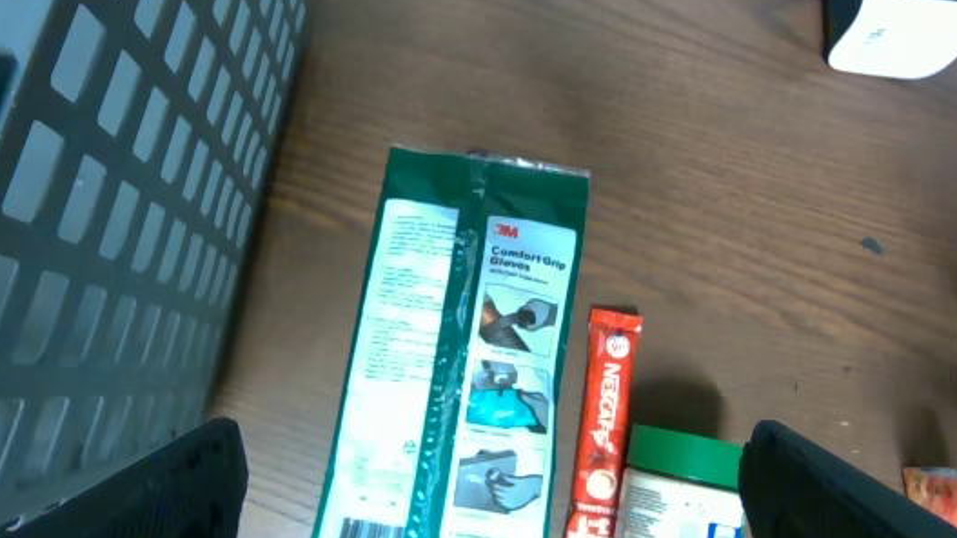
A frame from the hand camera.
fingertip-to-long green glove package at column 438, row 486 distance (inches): 10.7
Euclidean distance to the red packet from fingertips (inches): 11.8
